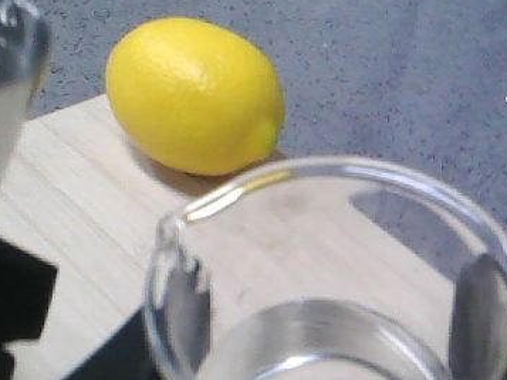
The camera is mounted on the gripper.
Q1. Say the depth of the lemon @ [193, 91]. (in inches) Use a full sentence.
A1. The depth of the lemon @ [193, 91] is 11 in.

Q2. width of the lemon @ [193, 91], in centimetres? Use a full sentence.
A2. A gripper closing on the lemon @ [193, 91] needs an opening of about 8 cm.

